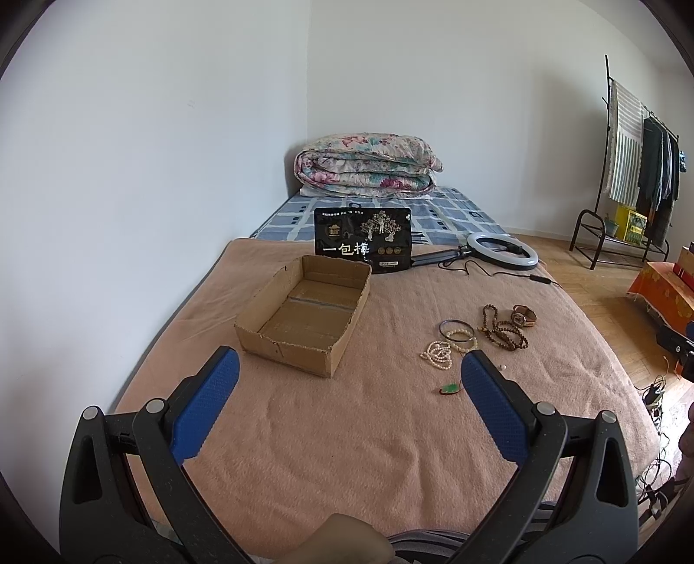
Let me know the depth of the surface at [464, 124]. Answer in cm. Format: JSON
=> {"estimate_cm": 146.2}
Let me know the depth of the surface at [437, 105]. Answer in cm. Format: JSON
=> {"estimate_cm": 142.2}
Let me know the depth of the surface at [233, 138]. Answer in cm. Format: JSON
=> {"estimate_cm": 68.9}
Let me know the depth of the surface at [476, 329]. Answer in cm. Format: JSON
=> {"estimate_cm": 45.8}
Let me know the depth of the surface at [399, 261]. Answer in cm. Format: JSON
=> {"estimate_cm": 64.1}
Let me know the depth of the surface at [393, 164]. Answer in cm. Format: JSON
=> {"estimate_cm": 122.0}
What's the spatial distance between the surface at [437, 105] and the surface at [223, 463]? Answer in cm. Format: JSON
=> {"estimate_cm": 191.9}
